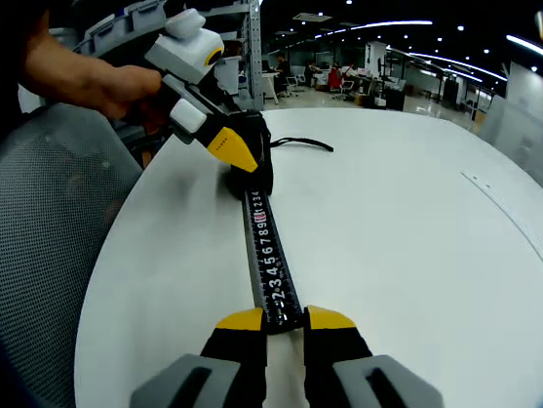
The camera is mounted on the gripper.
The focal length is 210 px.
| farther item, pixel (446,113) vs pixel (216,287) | pixel (446,113) |
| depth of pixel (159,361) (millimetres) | 95 |
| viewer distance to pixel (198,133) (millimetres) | 175 |
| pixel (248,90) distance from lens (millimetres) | 1297 |
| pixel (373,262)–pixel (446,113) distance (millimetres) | 5789 |
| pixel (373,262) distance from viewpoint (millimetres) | 151 |
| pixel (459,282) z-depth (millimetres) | 115 |
